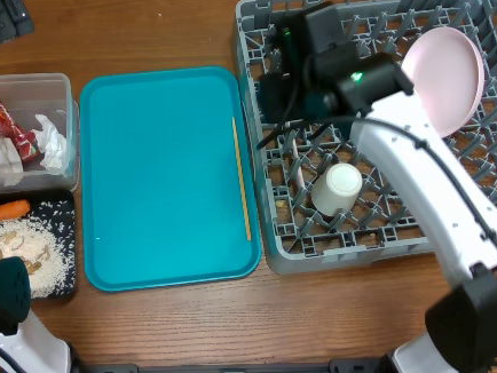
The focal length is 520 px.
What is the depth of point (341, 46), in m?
0.574
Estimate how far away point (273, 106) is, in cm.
69.1
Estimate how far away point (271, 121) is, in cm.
69.3
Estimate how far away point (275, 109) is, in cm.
69.3
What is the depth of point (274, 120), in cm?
69.4
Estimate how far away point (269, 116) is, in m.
0.691
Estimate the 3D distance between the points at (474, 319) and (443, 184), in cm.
11.5
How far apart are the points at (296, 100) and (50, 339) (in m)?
0.425
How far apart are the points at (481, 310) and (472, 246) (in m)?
0.051
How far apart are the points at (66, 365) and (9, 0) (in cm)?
46.2
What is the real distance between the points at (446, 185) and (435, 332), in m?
0.145
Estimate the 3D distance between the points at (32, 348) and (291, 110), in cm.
42.3
